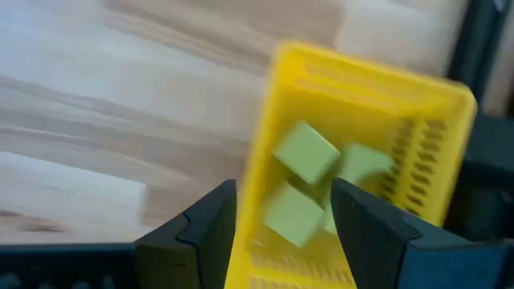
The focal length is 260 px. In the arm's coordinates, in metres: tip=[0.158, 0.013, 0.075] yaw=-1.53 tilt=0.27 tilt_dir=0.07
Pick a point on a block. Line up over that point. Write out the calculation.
Block: pixel (306, 152)
Spot straight below the gripper: (278, 159)
Offset right in the picture ≈ 0.016 m
Offset up in the picture ≈ 0.009 m
Picture right, in the arm's axes = (cos(yaw), sin(yaw)) = (cos(-1.53), sin(-1.53)) = (0.041, -0.999)
Picture up, in the arm's axes = (-sin(yaw), cos(yaw)) = (0.999, 0.041)
Move = offset right × picture right + offset up × picture up = 0.016 × (0.041, -0.999) + 0.009 × (0.999, 0.041) = (0.010, -0.016) m
Goal = tip + move = (0.158, 0.013) + (0.010, -0.016) = (0.168, -0.003) m
Length of the move = √(0.010² + (-0.016)²) = 0.019 m
Lined up before the move (within 0.02 m)? 0.019 < 0.02, so yes
